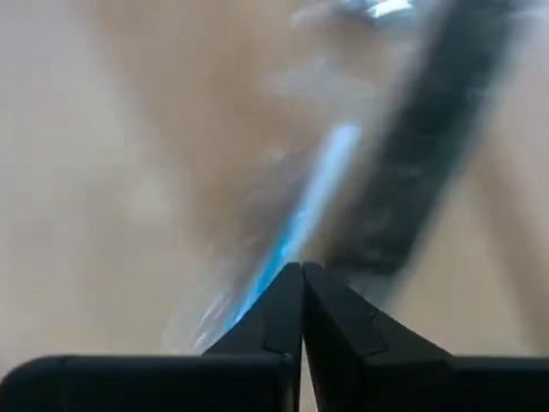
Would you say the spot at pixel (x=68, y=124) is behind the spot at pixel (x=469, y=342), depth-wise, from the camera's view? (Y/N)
N
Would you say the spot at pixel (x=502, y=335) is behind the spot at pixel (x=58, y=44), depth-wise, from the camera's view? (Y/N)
Y
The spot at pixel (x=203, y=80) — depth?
11.4 cm
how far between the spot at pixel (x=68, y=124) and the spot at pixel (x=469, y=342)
15.8 cm
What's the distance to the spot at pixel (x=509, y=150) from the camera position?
12.6 cm
